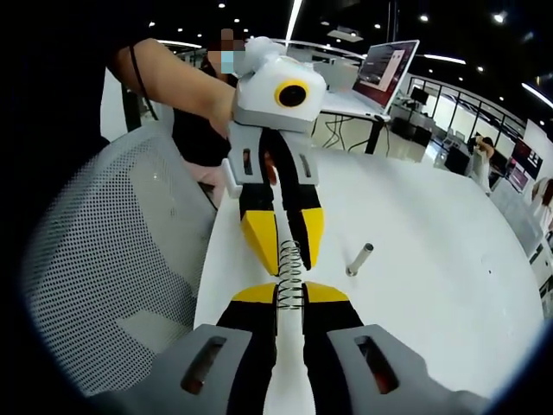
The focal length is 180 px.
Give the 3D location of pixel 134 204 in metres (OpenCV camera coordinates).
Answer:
(-0.158, 0.001, 0.144)

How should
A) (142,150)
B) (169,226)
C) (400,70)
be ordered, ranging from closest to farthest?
(142,150), (169,226), (400,70)

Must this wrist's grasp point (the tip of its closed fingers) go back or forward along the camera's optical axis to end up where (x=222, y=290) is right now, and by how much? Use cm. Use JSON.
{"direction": "forward", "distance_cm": 6.2}

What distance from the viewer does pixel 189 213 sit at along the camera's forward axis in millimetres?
227

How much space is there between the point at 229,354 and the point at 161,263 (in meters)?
0.17

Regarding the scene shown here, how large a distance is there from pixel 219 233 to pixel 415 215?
0.39 meters

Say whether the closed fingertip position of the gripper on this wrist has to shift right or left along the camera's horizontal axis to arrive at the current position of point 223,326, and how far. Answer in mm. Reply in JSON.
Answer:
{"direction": "left", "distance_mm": 29}

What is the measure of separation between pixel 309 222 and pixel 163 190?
17.5cm

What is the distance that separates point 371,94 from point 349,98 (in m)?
0.09

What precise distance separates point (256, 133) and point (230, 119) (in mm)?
33

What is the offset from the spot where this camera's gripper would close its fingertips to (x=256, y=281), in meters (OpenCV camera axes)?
(-0.038, 0.031, 0.078)

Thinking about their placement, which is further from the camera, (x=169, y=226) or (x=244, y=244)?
(x=244, y=244)

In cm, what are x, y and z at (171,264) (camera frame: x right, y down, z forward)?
(-13.3, 7.1, 17.7)

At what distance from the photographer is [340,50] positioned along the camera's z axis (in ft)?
12.48

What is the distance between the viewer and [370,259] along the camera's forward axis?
0.24 m

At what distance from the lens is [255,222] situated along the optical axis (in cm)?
12.7

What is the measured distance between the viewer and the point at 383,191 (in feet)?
1.26

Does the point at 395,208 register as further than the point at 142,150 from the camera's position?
Yes

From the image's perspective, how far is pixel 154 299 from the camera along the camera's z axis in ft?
0.45

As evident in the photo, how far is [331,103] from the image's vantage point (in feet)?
1.36

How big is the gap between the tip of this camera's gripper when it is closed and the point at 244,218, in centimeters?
6.1

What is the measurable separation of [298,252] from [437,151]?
18.276 ft

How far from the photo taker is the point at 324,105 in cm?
39.5

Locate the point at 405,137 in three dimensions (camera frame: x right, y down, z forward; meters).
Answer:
(3.188, -1.734, 3.833)

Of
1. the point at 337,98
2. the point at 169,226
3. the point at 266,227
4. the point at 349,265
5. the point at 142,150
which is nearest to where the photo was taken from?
the point at 266,227

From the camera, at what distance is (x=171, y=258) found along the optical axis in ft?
0.59

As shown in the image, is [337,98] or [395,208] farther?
[337,98]
